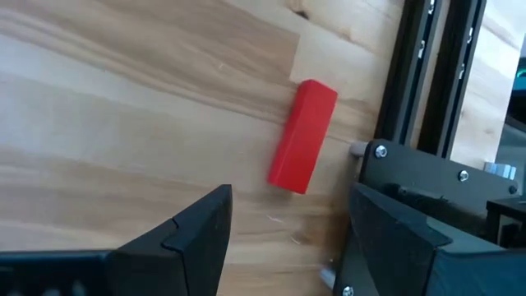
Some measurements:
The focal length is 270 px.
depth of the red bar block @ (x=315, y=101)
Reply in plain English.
The red bar block @ (x=315, y=101) appears at a camera distance of 184 millimeters.

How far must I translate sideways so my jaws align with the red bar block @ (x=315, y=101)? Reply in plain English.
The lateral shift required before the jaws line up with the red bar block @ (x=315, y=101) is 21 millimeters right.

